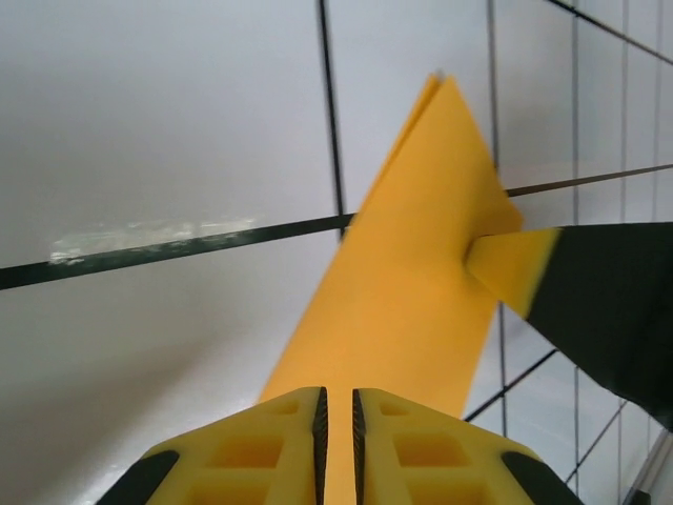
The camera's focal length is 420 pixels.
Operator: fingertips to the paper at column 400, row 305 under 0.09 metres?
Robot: yes
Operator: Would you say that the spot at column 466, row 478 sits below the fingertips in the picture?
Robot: yes
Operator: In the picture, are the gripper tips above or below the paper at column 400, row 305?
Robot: below
